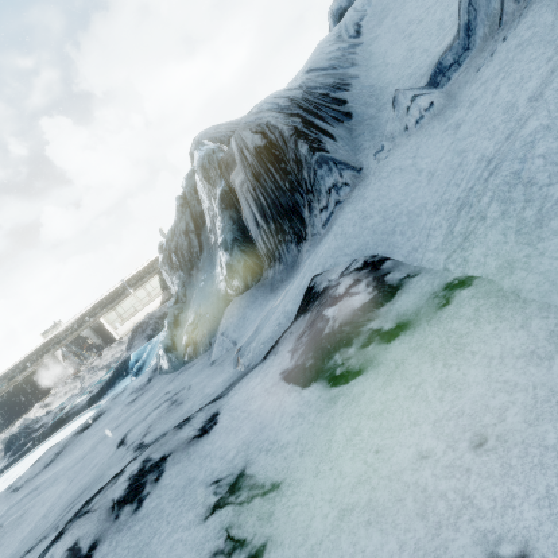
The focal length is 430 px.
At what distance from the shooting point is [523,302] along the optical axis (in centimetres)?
284

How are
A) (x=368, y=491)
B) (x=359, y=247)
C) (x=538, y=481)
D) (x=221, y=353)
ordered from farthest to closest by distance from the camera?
(x=221, y=353) > (x=359, y=247) > (x=368, y=491) > (x=538, y=481)

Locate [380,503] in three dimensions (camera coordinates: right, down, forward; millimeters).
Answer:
(529, 1179, 2176)

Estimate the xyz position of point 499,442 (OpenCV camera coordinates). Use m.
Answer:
(1.05, 0.79, 2.05)

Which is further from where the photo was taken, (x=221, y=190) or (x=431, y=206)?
(x=221, y=190)

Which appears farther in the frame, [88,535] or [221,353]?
[221,353]

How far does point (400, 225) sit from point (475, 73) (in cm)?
238

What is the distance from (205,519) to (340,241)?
4.15 metres

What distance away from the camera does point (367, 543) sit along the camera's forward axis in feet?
6.58

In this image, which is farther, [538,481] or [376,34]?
[376,34]

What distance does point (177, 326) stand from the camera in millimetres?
11497

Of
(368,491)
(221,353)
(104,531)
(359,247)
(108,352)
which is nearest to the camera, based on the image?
(368,491)

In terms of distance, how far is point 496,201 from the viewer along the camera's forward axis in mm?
3803

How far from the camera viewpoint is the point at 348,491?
238cm

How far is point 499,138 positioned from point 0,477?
22.9m

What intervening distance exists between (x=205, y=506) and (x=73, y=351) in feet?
164

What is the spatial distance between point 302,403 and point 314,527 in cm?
127

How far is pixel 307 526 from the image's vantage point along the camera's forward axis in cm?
232

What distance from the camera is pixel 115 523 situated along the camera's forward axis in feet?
11.2

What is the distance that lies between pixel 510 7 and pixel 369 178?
243cm

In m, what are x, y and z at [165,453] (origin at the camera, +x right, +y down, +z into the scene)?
(-1.17, 1.79, 4.19)

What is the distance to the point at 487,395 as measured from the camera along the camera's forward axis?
2367mm

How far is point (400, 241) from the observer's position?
4792 mm
